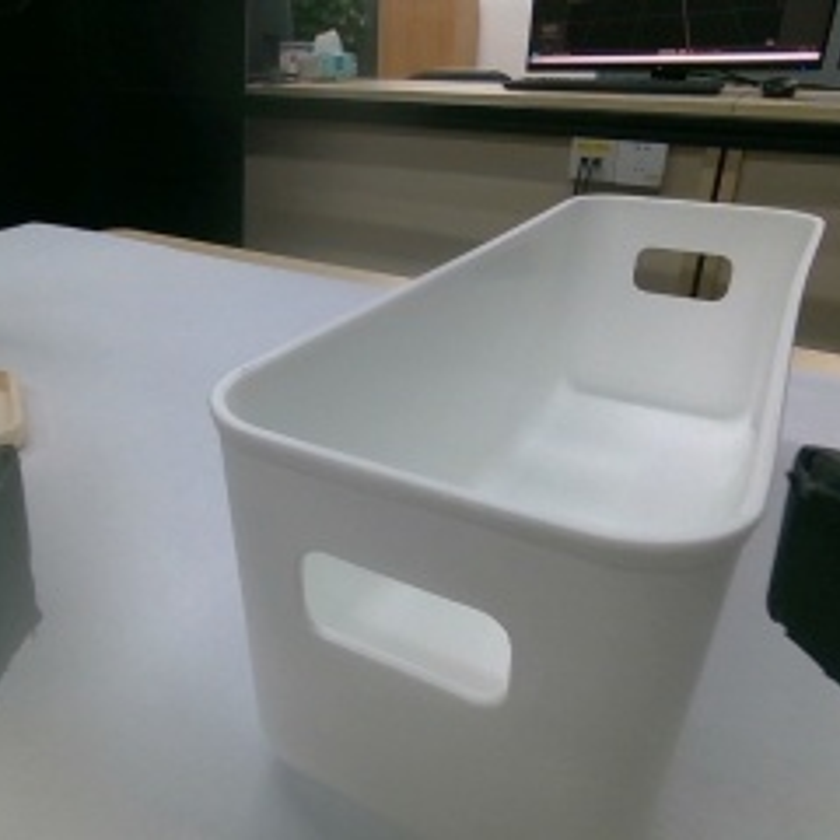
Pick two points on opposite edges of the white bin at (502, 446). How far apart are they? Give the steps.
True size ~ 8.4 cm
Edges: (225, 446), (737, 550)
Apparent size = sqrt((737 - 225)**2 + (550 - 446)**2) = 522 px
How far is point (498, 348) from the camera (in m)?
0.287
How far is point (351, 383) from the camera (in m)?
0.196
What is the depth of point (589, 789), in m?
0.128
